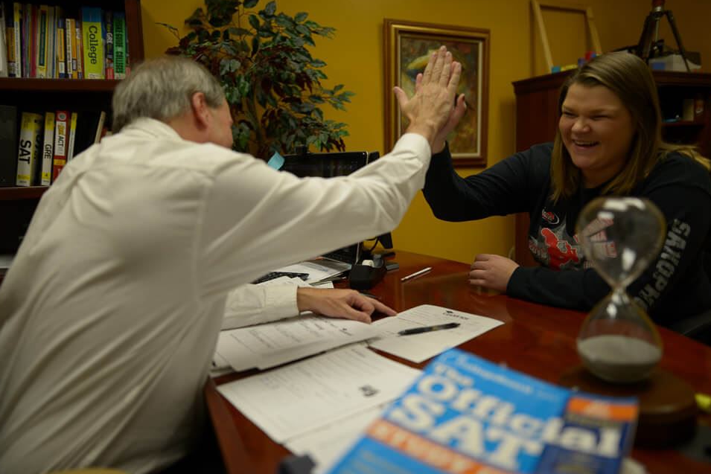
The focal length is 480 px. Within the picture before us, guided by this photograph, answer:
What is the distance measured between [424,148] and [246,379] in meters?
0.57

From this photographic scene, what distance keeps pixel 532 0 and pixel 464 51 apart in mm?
657

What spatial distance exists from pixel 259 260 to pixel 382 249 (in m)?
1.29

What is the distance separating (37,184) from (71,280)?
5.21 feet

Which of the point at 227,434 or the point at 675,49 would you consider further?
the point at 675,49

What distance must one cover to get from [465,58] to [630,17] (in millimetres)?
1527

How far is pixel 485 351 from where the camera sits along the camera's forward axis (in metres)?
0.92

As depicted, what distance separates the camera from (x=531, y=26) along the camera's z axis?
3.26 meters

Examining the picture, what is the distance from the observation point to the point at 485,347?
3.07 ft

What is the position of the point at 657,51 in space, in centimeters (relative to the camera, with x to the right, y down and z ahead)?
(185, -114, 296)

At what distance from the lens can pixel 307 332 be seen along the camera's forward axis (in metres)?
1.03

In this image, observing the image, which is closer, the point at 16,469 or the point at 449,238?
the point at 16,469

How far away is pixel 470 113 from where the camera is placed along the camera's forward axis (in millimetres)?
3118

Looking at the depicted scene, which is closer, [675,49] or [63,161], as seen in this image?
[63,161]

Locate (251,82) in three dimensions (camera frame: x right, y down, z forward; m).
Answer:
(-0.47, -0.70, 2.20)

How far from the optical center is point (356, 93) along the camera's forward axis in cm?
286

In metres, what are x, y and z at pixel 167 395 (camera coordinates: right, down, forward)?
(-0.32, 0.27, 0.82)

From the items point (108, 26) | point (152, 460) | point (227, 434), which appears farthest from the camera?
point (108, 26)

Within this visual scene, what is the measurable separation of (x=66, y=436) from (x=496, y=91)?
3.10m

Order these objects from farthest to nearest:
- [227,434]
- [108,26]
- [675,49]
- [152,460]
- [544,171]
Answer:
[675,49] → [108,26] → [544,171] → [152,460] → [227,434]

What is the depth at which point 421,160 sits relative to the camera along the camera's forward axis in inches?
39.2

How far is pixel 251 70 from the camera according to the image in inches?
85.7

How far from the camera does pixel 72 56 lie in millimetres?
2014
